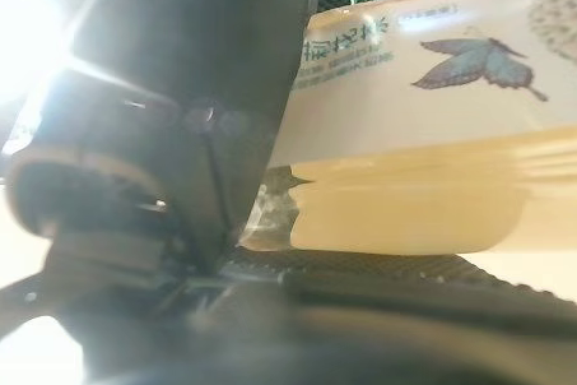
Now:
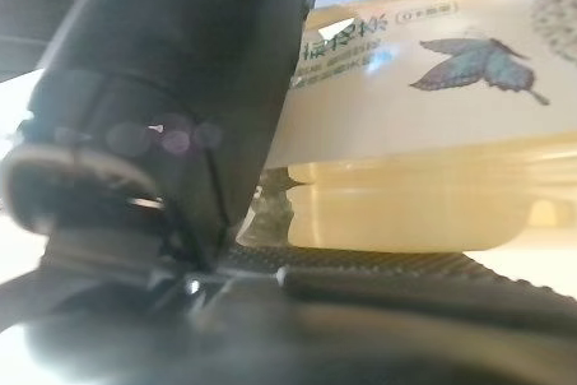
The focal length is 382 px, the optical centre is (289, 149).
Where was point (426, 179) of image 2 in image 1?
moved
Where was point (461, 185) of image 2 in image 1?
moved
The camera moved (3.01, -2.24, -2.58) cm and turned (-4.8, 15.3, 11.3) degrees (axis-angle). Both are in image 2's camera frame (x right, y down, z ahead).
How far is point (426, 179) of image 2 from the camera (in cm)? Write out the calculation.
Match in image 1: it moved, so can't triangulate
Depth ≈ 7.9 cm
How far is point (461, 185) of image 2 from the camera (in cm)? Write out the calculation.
Match in image 1: it moved, so can't triangulate
Depth ≈ 7.8 cm
